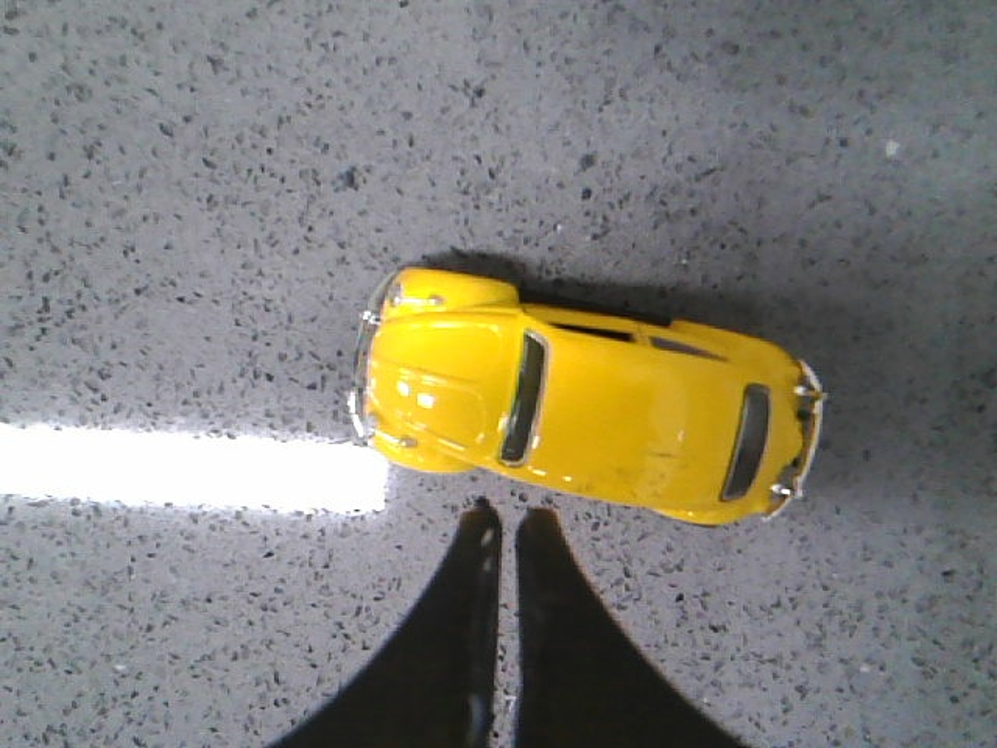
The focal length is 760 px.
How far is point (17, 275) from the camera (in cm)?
19.4
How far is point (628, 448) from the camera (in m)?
0.166
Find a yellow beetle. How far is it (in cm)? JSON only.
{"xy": [687, 421], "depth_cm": 16.7}
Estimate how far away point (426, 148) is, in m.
0.194
